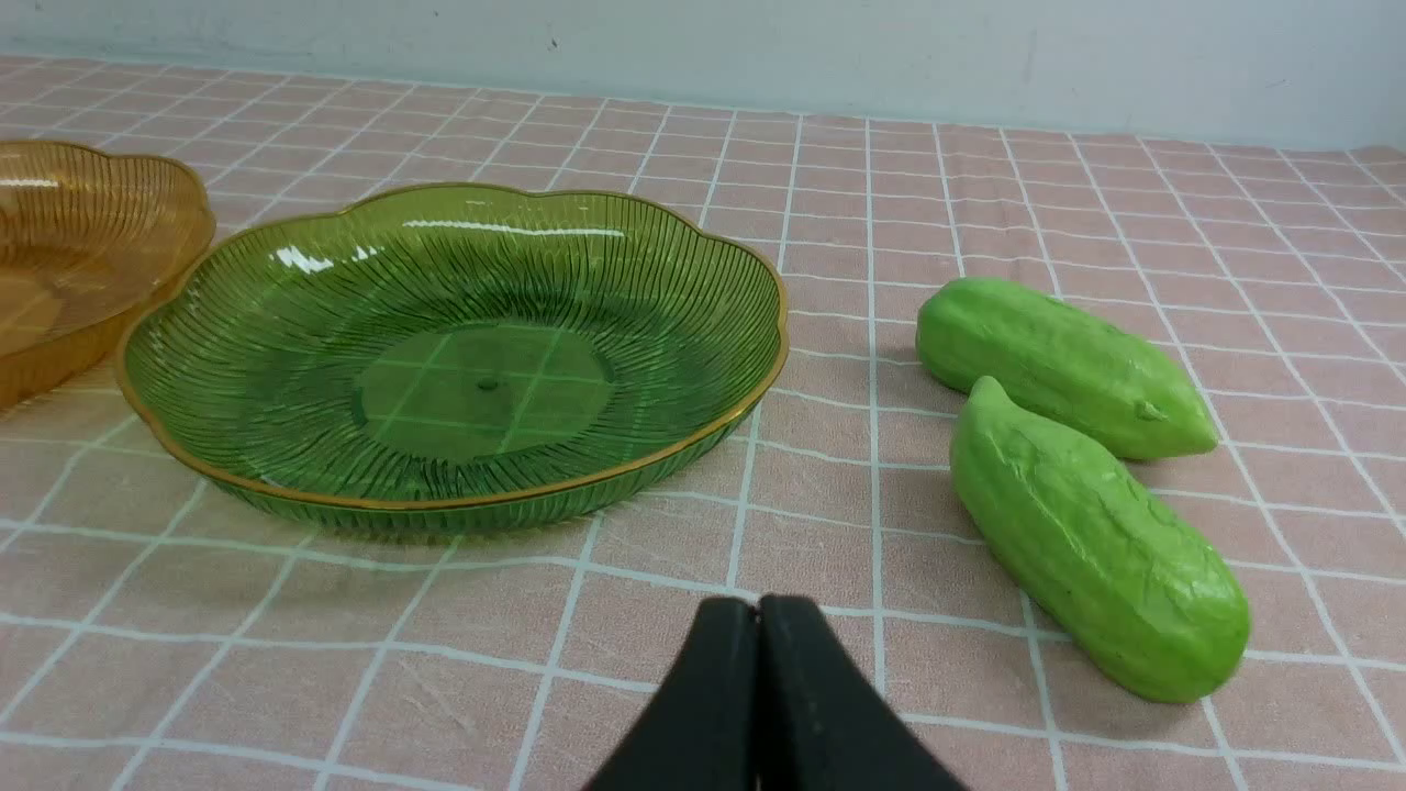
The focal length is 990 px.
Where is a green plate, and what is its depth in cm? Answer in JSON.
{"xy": [442, 360], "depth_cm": 43.6}
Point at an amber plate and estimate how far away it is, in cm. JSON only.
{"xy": [104, 215], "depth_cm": 49.1}
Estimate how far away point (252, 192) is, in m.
0.579
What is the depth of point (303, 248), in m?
0.451
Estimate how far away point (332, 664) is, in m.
0.298
